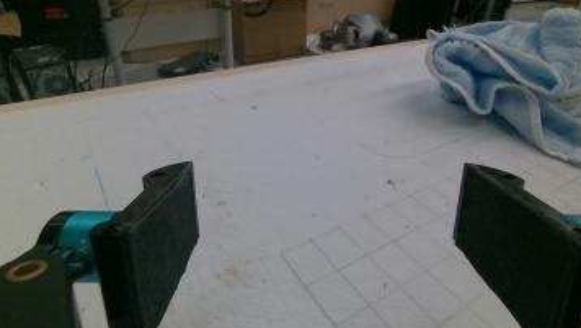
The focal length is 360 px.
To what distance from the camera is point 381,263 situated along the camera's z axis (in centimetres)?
18.3

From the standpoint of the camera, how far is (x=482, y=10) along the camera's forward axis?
321.5cm

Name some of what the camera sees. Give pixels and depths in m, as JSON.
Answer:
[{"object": "towel", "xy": [518, 75], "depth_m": 0.295}]

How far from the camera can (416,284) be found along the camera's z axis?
0.566ft

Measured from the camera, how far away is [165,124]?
30.4 cm

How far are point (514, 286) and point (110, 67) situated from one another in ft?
6.752

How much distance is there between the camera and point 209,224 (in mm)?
204

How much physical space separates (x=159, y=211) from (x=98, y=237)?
1.5 cm

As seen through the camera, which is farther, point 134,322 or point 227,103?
point 227,103

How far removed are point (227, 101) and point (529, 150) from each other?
270mm

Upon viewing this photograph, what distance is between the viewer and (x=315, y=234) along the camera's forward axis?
200 millimetres

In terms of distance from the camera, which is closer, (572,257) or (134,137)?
(572,257)

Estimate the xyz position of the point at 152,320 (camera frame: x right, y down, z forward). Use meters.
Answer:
(-0.029, 0.033, 0.073)

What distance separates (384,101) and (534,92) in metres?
0.129

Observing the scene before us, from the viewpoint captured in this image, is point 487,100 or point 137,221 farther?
point 487,100

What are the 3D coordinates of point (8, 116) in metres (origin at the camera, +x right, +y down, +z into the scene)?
(-0.245, -0.041, 0.307)

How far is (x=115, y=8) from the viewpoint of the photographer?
5.475 feet

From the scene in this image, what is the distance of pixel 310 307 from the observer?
0.526 ft
